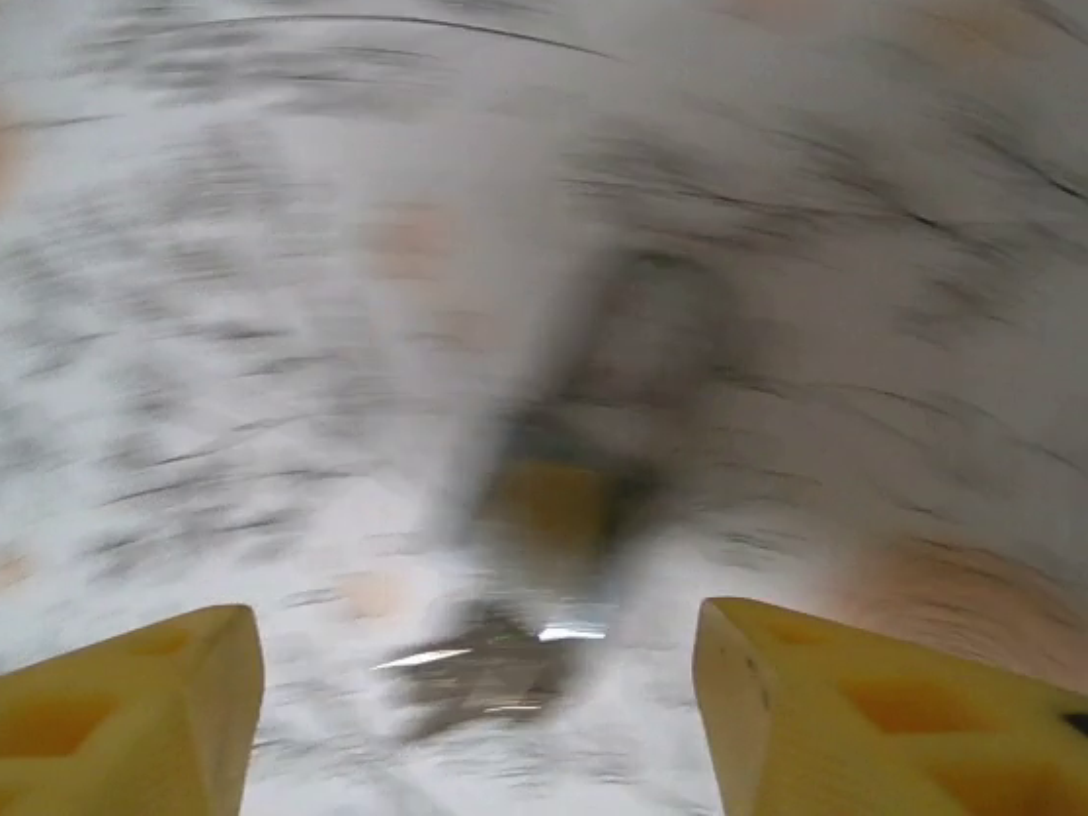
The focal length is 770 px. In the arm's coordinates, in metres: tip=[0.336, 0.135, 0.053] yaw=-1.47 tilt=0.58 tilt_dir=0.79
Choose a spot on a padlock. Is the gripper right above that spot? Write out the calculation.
Padlock: at (551, 508)
Spot straight below the gripper: (565, 554)
Offset right in the picture ≈ -0.002 m
Offset up in the picture ≈ 0.007 m
Picture right, in the arm's axes = (cos(yaw), sin(yaw)) = (cos(-1.47), sin(-1.47)) = (0.101, -0.995)
Picture up, in the arm's axes = (-sin(yaw), cos(yaw)) = (0.995, 0.101)
Move = offset right × picture right + offset up × picture up = -0.002 × (0.101, -0.995) + 0.007 × (0.995, 0.101) = (0.007, 0.003) m
New position = tip + move = (0.336, 0.135) + (0.007, 0.003) = (0.343, 0.138) m
Length of the move = √(0.007² + 0.003²) = 0.008 m
Lined up (within 0.02 m)? 0.008 < 0.02, so yes
